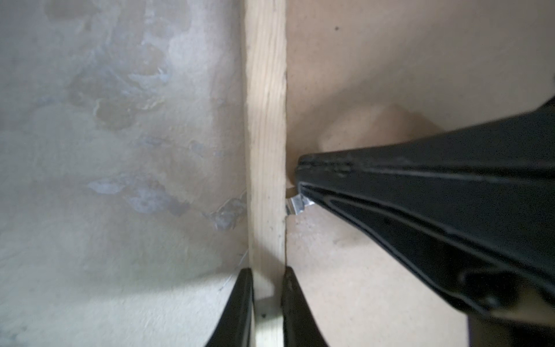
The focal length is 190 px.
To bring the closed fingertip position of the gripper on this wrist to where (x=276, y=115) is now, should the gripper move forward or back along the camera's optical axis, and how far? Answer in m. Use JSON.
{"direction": "back", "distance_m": 0.024}

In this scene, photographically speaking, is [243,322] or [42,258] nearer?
[243,322]

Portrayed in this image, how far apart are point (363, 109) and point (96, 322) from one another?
0.541ft

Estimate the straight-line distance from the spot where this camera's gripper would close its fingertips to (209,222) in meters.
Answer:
0.038

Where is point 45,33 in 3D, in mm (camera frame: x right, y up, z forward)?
(-81, 46, 71)

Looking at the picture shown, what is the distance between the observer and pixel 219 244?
0.099 m

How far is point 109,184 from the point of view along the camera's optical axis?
0.085 metres

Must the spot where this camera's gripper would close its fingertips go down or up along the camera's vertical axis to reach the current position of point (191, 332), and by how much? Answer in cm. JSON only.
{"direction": "down", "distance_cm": 3.4}

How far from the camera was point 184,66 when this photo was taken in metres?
0.080

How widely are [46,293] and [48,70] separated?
0.093 metres

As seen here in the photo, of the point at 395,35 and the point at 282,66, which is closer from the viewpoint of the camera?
the point at 282,66

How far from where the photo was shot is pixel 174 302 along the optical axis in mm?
101

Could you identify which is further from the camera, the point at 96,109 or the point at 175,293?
the point at 175,293

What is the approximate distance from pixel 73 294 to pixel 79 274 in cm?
1.1

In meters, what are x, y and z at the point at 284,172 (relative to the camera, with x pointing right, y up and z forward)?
(0.007, -0.002, 0.076)

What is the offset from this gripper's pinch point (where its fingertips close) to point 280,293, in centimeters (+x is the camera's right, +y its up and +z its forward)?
(0.7, -0.1, -0.8)

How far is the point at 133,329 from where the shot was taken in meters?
0.101

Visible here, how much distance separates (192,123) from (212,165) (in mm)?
19

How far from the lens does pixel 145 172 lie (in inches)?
3.40

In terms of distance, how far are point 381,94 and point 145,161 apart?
11.3cm

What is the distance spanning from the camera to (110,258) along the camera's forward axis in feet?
0.300

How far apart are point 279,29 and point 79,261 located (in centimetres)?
12.7

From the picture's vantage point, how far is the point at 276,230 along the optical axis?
3.14 inches

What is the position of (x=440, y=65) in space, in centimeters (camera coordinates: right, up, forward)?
(8.5, 4.7, 9.5)

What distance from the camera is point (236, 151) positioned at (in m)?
0.091
